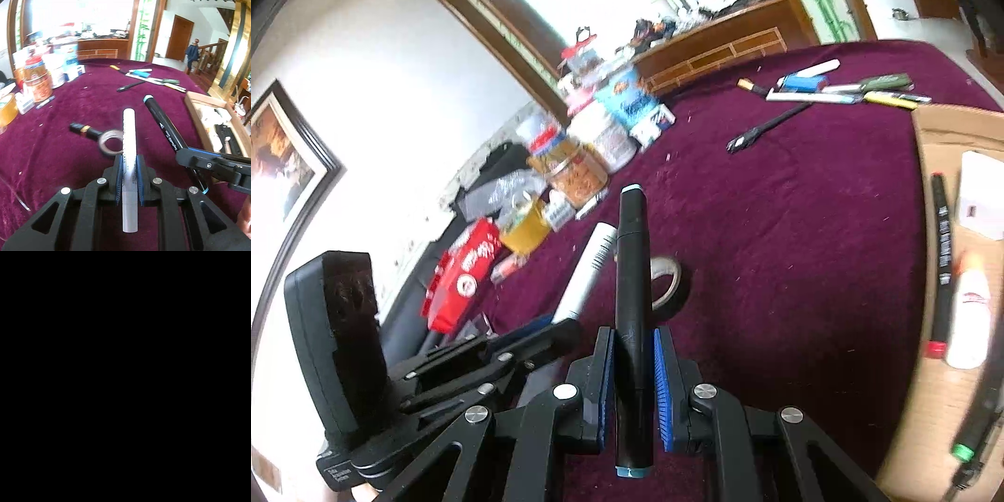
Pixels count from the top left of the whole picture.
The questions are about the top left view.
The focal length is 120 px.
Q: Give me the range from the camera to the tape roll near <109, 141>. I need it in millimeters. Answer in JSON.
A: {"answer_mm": 226}
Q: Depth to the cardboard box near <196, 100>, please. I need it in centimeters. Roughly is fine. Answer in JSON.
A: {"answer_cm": 37}
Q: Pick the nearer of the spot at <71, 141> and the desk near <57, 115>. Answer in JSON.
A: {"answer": "spot at <71, 141>"}
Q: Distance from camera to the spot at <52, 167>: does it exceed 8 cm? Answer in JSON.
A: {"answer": true}
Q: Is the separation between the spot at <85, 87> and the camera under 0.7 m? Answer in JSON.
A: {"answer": true}
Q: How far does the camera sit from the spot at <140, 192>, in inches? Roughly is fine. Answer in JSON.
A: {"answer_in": 3}
